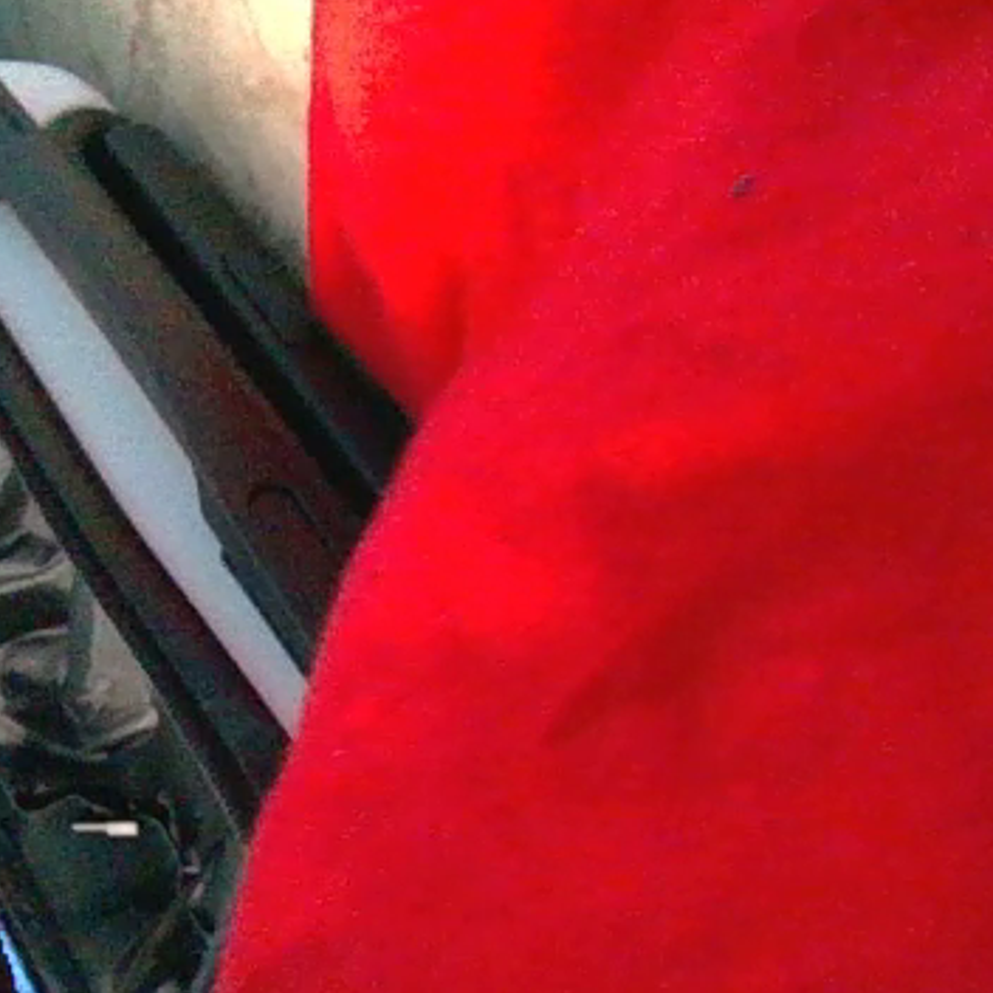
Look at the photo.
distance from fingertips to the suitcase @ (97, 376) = 21.2 cm
